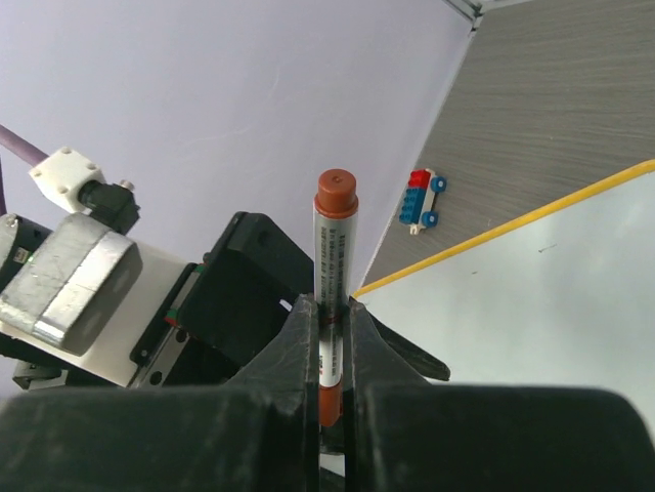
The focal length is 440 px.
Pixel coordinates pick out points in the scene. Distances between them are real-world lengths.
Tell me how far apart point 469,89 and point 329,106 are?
25.8cm

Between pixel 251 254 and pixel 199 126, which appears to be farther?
pixel 199 126

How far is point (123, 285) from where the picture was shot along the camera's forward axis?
6.60 inches

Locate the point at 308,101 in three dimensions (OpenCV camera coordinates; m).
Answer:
(-0.034, -0.264, 0.818)

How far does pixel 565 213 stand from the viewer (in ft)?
0.985

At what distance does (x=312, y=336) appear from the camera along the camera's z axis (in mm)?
104

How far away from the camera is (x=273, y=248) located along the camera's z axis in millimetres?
204

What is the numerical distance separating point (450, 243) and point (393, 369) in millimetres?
667

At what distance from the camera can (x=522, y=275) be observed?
1.137 ft

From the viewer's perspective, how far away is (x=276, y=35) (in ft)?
2.497

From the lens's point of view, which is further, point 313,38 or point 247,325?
point 313,38

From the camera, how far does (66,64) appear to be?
673mm

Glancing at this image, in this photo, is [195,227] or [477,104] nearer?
[477,104]

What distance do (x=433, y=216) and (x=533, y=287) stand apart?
1.386ft

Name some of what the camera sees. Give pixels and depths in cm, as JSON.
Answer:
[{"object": "marker", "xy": [334, 247], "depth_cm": 10.9}, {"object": "board", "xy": [612, 309], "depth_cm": 31.3}]

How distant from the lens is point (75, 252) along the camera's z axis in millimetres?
152

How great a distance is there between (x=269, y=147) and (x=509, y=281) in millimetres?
568

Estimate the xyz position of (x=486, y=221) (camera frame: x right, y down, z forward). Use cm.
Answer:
(24.5, -3.7, 67.0)
